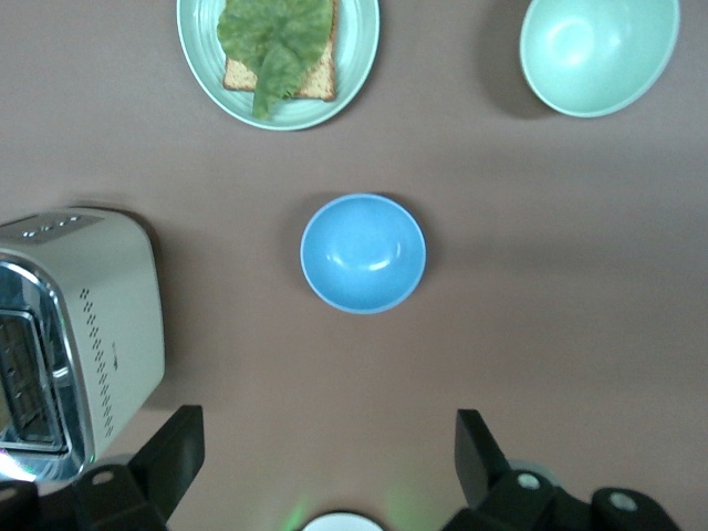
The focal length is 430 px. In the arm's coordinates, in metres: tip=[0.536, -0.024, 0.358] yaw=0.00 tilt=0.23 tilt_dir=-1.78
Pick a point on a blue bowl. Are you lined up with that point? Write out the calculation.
Blue bowl: pixel (362, 246)
Going straight down, the gripper lands at: (362, 231)
Error right in the image ≈ -0.002 m
Error up in the image ≈ -0.018 m
Image right, in the arm's axes = (cos(yaw), sin(yaw)) = (cos(0.00), sin(0.00)) = (1.000, 0.000)
Image up, in the arm's axes = (-sin(yaw), cos(yaw)) = (0.000, 1.000)
Move = error right × image right + error up × image up = -0.002 × (1.000, 0.000) + (-0.018) × (0.000, 1.000) = (-0.002, -0.018) m
Goal = tip + move = (0.536, -0.024) + (-0.002, -0.018) = (0.534, -0.042) m
Length of the move = √((-0.002)² + (-0.018)²) = 0.018 m
Lined up (within 0.02 m)? 0.018 < 0.02, so yes
